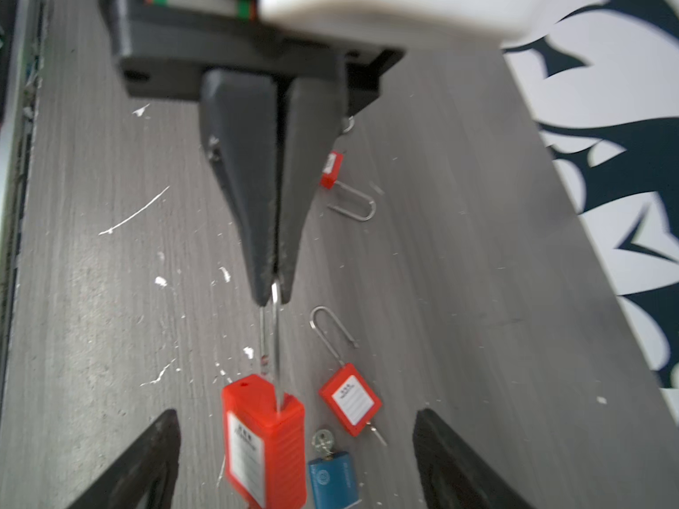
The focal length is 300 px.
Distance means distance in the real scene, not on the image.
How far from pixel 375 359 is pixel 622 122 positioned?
0.483m

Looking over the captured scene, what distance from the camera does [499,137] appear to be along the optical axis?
51.2cm

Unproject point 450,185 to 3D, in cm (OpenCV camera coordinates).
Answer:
(15.1, -9.0, 44.1)

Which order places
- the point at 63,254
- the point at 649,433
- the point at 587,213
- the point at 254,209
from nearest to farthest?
1. the point at 254,209
2. the point at 63,254
3. the point at 649,433
4. the point at 587,213

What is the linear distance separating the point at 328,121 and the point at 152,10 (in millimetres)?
58

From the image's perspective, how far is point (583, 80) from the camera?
51.1 cm

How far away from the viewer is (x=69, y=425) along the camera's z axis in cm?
21.0

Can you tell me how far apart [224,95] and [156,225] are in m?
0.249

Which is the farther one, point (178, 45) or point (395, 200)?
point (395, 200)

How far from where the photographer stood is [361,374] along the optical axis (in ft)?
1.012

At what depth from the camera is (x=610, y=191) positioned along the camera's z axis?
0.498 m

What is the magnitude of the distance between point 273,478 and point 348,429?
166mm

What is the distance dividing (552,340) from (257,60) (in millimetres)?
459

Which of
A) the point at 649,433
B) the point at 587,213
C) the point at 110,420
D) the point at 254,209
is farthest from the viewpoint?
the point at 587,213

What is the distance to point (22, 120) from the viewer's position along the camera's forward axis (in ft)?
0.874

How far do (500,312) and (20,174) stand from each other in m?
0.546

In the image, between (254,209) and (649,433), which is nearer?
(254,209)

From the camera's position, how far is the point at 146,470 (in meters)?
0.066

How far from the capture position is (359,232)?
0.362 m

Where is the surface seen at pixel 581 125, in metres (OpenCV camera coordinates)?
(0.372, -0.189, 0.520)

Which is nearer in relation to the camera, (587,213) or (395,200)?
(395,200)

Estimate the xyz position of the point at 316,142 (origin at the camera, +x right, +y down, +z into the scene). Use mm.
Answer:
(-9, -37, 105)

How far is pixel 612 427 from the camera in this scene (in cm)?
40.0
